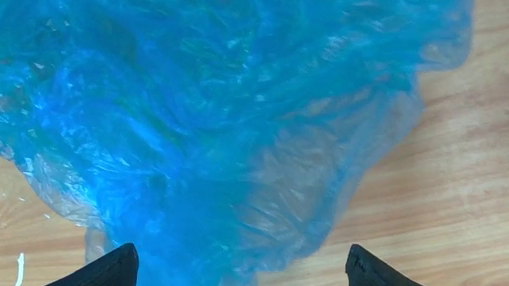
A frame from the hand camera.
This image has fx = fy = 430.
Quick one: is the trash bag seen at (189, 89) leftward of the tool tip? Return a boolean. True
How far back from the lens is the trash bag? (in inches) It's 8.0 inches away.
